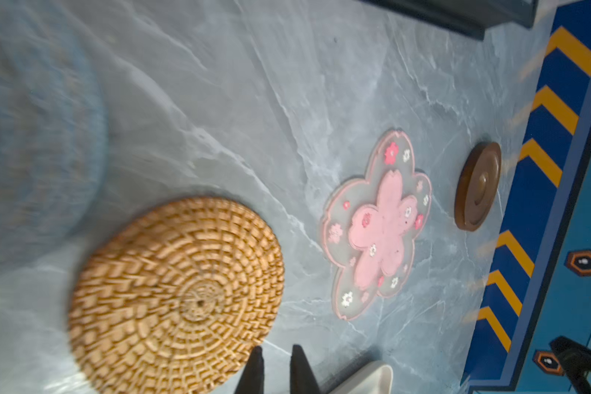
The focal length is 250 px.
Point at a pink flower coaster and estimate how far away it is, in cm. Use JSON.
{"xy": [379, 206], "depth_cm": 21.0}
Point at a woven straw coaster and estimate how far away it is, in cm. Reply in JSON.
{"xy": [176, 301], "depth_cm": 12.2}
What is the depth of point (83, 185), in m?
0.096
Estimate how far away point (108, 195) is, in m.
0.101
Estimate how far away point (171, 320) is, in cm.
12.3
